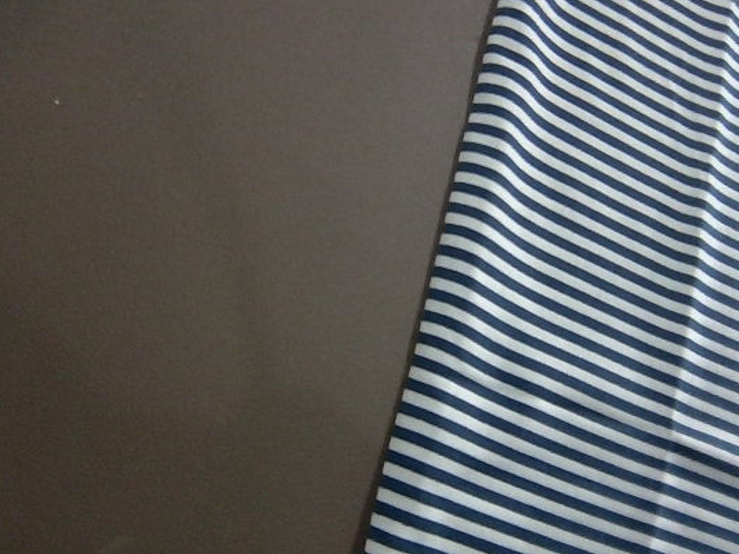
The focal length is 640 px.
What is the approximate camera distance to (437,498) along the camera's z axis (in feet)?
0.560

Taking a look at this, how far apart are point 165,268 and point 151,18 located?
0.066 metres

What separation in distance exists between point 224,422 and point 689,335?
0.143m

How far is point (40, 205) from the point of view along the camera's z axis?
15.2cm

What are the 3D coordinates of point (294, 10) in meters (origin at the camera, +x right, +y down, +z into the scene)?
(-0.021, -0.074, 0.177)

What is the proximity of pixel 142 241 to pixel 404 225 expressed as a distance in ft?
0.227

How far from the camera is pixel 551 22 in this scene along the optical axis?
0.660 ft

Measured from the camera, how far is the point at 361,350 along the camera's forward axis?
171mm

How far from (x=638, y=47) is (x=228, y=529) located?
0.192m

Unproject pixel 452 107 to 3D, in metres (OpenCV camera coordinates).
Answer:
(0.024, -0.050, 0.188)

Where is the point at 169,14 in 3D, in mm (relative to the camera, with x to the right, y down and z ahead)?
(-53, -69, 167)

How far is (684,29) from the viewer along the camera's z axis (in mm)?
219

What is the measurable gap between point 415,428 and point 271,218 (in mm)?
67

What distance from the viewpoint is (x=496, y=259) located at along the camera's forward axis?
184 mm

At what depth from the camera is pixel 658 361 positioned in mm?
198

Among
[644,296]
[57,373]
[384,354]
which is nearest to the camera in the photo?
[57,373]

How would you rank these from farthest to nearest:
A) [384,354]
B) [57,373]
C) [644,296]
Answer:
[644,296] → [384,354] → [57,373]

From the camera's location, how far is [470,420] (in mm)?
176

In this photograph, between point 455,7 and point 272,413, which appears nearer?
point 272,413

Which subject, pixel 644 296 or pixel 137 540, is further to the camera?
pixel 644 296

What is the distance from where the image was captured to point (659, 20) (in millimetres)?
216

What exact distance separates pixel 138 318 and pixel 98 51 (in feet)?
0.225

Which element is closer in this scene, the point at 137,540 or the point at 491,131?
the point at 137,540
